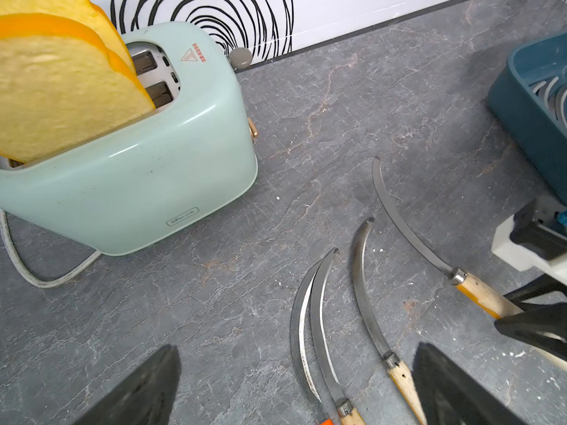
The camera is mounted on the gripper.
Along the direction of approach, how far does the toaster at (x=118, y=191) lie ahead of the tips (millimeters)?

145 mm

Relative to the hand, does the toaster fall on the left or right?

left

